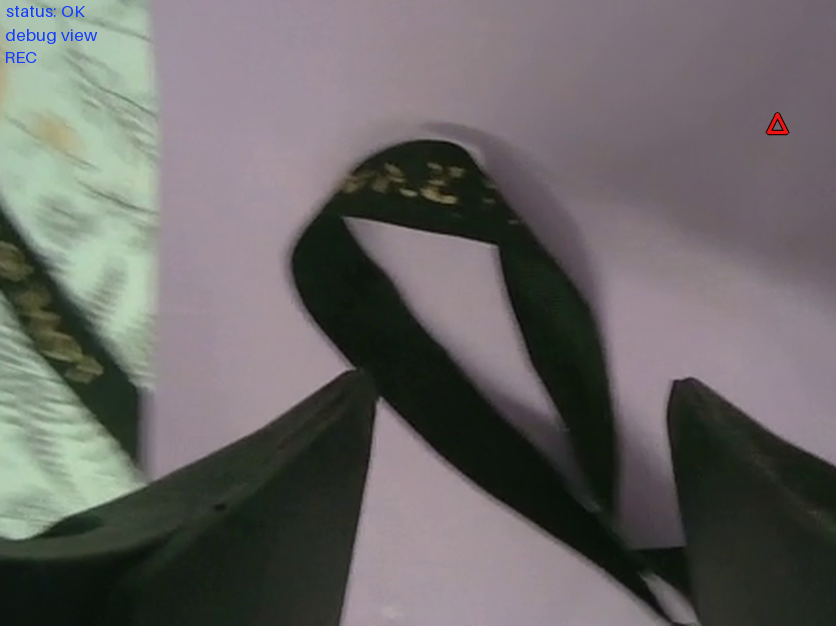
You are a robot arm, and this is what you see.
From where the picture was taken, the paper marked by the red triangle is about 160mm away.
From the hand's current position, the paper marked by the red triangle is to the right.
